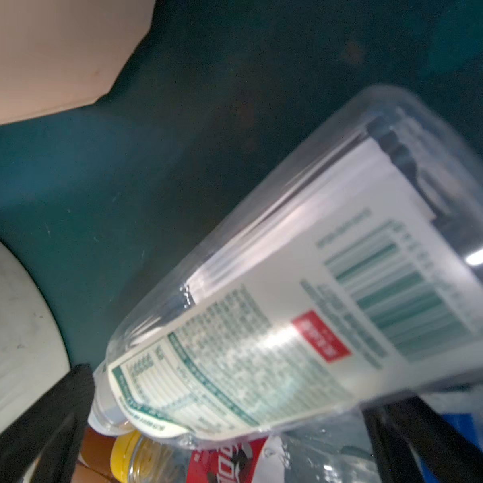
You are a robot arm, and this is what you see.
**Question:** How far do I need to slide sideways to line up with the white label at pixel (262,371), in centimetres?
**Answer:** Roughly 1.3 centimetres right.

